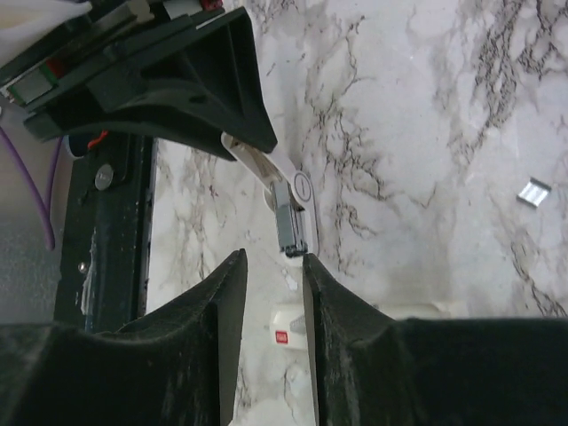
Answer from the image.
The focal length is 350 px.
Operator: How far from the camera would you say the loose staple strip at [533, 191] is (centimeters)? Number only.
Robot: 19.2
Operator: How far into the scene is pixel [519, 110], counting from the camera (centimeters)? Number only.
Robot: 20.4
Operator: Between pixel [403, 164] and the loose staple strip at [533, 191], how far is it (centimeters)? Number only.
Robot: 7.5
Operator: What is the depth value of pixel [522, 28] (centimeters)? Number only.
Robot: 21.2
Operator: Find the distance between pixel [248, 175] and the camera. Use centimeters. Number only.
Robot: 29.4
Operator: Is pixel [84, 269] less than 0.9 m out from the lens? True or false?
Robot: True.
